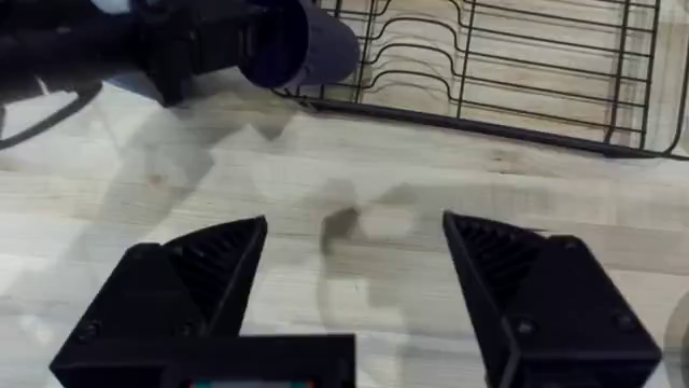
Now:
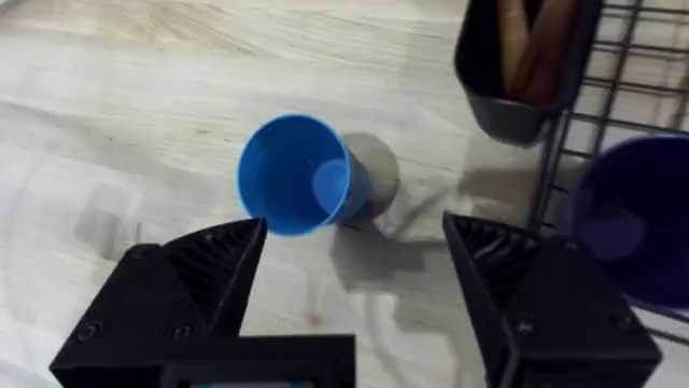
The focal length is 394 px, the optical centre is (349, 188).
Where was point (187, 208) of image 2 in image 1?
[36, 112]
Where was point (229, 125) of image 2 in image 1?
hidden
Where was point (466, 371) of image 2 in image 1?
[267, 190]
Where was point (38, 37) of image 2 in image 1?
out of view
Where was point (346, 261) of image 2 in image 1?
[175, 131]
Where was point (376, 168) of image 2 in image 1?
hidden
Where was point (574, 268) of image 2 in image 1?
on the gripper
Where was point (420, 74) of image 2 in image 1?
out of view
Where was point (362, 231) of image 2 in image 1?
[185, 107]
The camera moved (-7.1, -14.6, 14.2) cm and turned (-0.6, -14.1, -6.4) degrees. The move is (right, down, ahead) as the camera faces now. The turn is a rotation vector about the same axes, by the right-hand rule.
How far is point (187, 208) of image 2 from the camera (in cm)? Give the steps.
In image 1: (36, 112)
Lens distortion: small
Corrected for the turn = (36, 112) rotated by (0.6, 14.1, 6.4) degrees = (179, 94)
Shift in y = 94 − 208 = -114 px
Pixels from centre = 94 − 188 = -94 px
Depth = (focal length × move down − pixels from centre × move ahead) / shift = (394 × (-14.6) − (-94) × 14.2) / (-114) = (-5752.4 − (-1334.8)) / (-114) = -4417.6 / (-114) = 38.8 cm
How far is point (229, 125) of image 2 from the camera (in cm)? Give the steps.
In image 1: hidden, so can't triangulate
Depth by eye ≈ 38.0 cm
